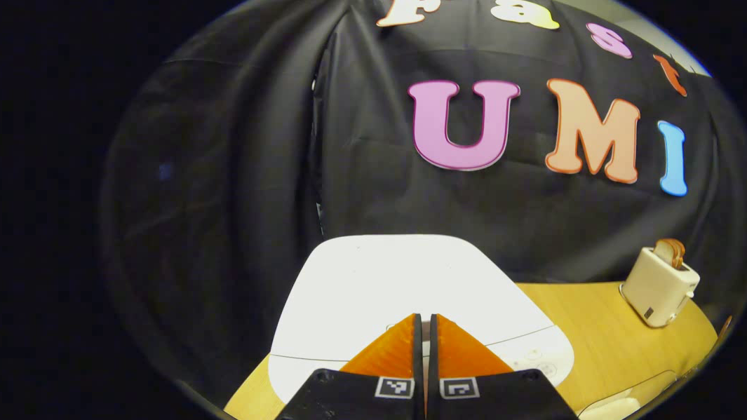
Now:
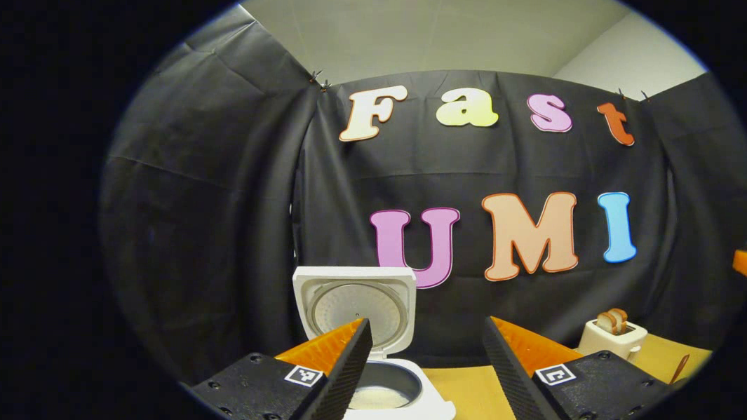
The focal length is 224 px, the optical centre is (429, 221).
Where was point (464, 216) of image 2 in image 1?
[524, 94]
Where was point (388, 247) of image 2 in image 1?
[428, 118]
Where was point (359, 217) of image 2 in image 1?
[395, 90]
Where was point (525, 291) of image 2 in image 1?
[582, 195]
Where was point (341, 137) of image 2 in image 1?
[379, 23]
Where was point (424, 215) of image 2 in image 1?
[477, 87]
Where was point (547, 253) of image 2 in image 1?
[611, 156]
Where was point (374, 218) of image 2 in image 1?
[413, 89]
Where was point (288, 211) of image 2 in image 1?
[310, 86]
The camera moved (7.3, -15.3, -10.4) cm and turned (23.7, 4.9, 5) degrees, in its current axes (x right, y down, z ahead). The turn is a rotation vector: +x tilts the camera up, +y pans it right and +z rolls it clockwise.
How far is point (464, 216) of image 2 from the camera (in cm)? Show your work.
Same point in image 1: (524, 94)
Lens distortion: too large to triangulate
Depth ≈ 72.4 cm
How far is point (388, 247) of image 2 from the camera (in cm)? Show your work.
Same point in image 1: (428, 118)
Lens distortion: too large to triangulate
Depth ≈ 75.0 cm
